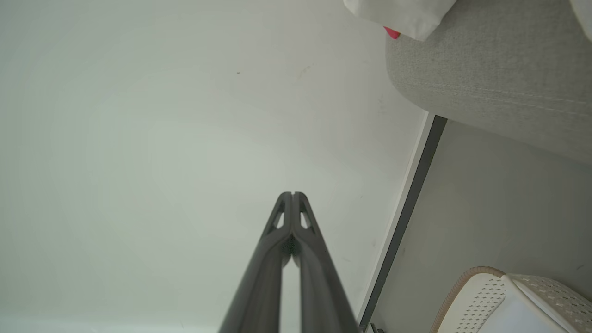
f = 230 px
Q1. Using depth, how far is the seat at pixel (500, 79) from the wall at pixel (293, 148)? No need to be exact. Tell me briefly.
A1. Somewhere around 509 mm.

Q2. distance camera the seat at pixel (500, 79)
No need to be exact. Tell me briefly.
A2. Somewhere near 167 mm.

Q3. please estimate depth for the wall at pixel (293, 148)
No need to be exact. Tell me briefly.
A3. Around 648 mm.

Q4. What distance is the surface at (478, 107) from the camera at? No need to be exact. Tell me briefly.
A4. Roughly 209 mm from the viewpoint.

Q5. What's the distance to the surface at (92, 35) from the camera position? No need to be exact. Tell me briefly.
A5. Maybe 497 mm.

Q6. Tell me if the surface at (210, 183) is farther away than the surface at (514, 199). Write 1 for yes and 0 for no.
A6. 1

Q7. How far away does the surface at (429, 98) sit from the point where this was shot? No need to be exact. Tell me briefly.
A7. Somewhere near 281 mm.

